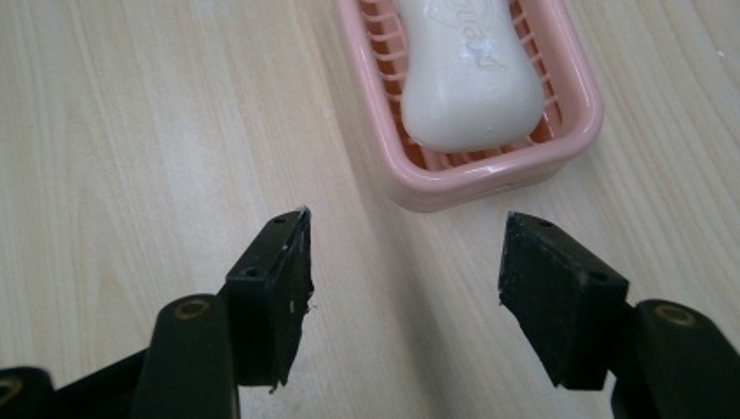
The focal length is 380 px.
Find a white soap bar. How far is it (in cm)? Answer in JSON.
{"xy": [473, 100], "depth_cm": 12.7}
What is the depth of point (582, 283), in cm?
6.8
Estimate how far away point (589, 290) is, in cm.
6.8
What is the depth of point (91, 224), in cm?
17.1
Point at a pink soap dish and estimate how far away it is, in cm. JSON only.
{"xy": [435, 180], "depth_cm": 13.7}
